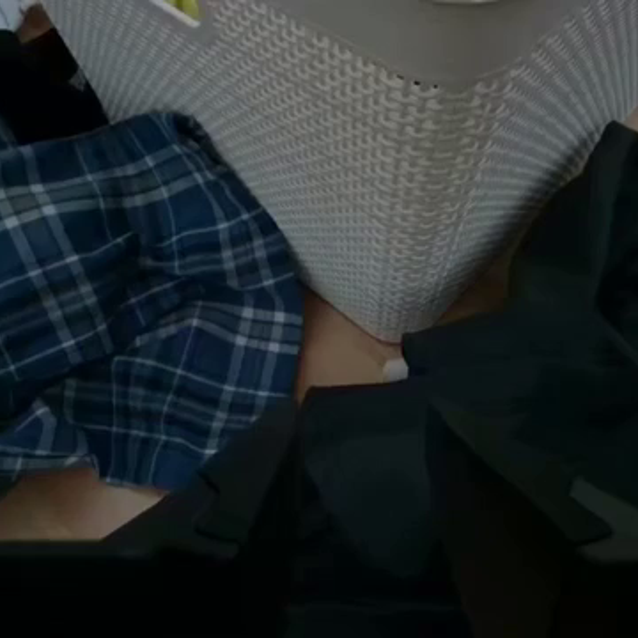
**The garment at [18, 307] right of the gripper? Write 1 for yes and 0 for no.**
0

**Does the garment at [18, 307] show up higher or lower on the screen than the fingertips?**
In the picture, the garment at [18, 307] appears higher than the fingertips.

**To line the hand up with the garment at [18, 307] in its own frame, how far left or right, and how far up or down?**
The sideways and vertical offset from the gripper's axis to the garment at [18, 307] is 0.149 m left and 0.034 m down.

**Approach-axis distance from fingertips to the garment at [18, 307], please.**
The along-axis distance from the fingertips to the garment at [18, 307] works out to 0.162 m.

